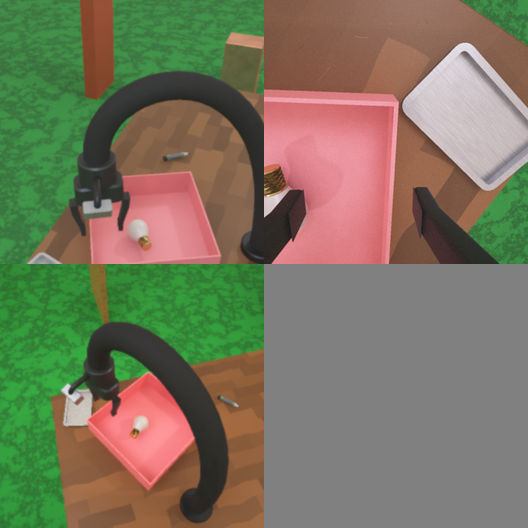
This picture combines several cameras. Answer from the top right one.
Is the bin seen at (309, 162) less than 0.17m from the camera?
No.
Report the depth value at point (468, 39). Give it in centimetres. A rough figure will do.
Maybe 24cm.
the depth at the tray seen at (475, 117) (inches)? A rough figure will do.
The camera is 10in from the tray seen at (475, 117).
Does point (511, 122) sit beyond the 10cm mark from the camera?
Yes.
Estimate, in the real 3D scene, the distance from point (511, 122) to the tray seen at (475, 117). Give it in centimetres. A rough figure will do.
Just about 4cm.
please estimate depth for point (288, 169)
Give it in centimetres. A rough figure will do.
About 25cm.
